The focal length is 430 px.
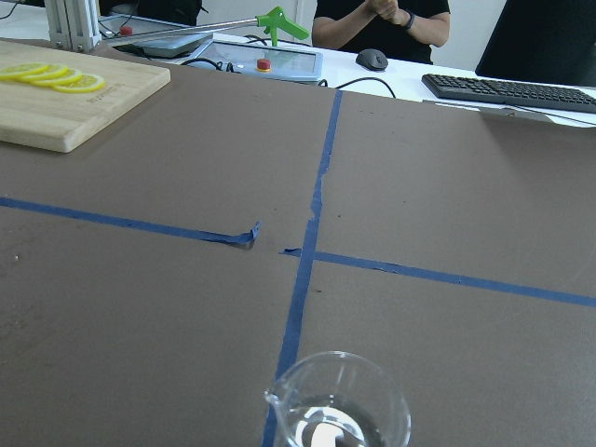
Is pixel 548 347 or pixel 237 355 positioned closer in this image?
pixel 237 355

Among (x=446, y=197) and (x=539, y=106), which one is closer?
(x=446, y=197)

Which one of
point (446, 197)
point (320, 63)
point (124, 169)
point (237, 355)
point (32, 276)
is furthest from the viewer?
point (320, 63)

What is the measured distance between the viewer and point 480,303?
302mm

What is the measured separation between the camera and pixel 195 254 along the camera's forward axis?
1.011ft

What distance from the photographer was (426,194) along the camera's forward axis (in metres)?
0.422

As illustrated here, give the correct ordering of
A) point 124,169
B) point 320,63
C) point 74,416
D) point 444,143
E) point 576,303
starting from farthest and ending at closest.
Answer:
point 320,63 → point 444,143 → point 124,169 → point 576,303 → point 74,416

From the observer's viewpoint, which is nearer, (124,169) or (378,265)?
(378,265)

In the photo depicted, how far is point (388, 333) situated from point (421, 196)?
185 millimetres

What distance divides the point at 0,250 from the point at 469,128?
0.539 metres

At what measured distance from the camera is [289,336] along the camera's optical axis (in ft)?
0.845

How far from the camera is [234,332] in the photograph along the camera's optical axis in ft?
0.837

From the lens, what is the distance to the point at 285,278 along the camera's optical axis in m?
0.298

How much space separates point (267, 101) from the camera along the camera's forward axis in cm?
57.6

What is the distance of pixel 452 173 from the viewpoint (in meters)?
0.465

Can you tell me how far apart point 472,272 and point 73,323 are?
27.5 centimetres

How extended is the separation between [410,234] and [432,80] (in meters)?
0.830

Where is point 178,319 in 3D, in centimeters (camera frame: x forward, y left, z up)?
(25.8, 7.2, -5.9)

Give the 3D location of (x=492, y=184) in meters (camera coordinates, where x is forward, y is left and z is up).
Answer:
(0.453, -0.203, 0.039)

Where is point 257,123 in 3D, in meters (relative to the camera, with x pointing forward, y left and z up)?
(0.515, 0.050, 0.118)

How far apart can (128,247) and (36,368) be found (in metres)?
0.104

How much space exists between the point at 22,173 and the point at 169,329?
22.3cm

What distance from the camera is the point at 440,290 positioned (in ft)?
1.012
